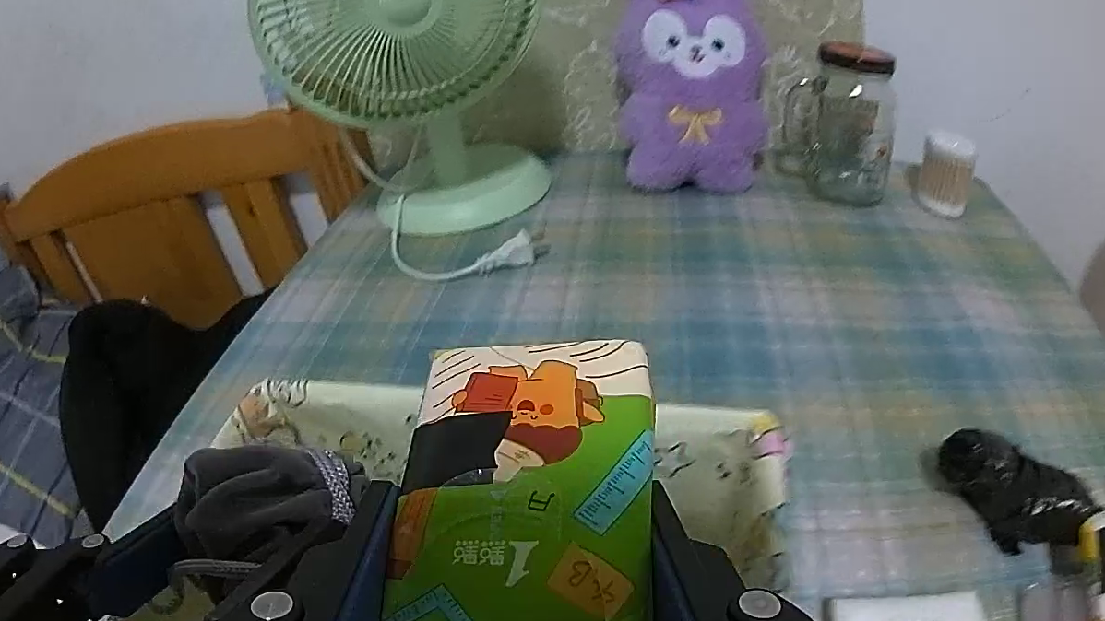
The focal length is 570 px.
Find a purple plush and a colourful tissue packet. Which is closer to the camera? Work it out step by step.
Purple plush: pixel (690, 56), depth ≈ 42.4 cm
Colourful tissue packet: pixel (520, 534), depth ≈ 10.0 cm
Compare the depths: 10.0 < 42.4
Closer: colourful tissue packet
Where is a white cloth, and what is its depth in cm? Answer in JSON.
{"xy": [956, 614], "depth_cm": 15.8}
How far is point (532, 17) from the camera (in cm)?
38.1
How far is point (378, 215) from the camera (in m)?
0.544
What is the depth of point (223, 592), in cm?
12.6
